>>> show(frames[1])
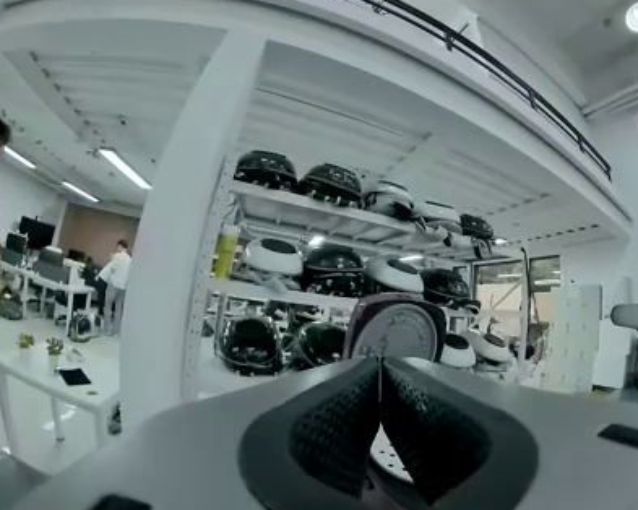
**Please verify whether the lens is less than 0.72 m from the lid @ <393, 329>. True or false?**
true

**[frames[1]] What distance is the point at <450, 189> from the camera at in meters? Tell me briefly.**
2.82 m or so.

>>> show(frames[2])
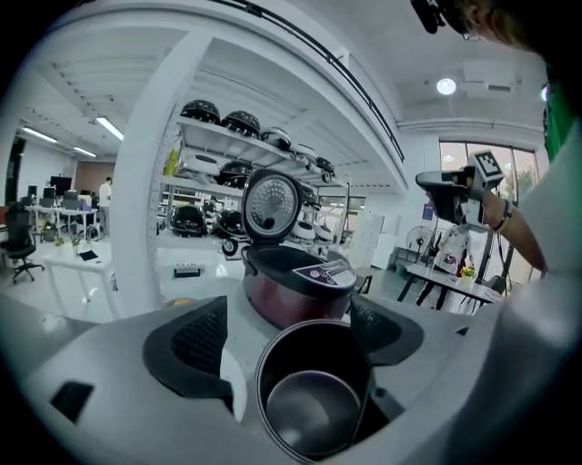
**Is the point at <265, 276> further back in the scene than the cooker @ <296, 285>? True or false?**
true

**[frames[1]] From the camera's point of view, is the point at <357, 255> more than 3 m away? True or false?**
false

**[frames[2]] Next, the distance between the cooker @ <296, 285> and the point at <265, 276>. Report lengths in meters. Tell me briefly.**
Straight line: 0.09 m.

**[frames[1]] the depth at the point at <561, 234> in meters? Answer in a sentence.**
Its depth is about 3.34 m.

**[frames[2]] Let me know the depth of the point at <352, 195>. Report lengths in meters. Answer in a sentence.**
The camera is 5.30 m from the point at <352, 195>.

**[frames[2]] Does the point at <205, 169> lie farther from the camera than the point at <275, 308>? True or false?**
true

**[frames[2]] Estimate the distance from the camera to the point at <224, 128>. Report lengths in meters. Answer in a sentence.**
That's 0.79 m.

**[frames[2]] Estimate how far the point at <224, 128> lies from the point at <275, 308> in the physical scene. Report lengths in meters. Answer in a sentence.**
I get 1.14 m.

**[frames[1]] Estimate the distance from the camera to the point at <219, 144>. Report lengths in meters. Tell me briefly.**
Approximately 0.97 m.

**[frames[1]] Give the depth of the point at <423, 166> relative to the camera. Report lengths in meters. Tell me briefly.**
2.12 m.

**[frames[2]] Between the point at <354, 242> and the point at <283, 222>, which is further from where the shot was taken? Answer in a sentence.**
The farther one is the point at <354, 242>.

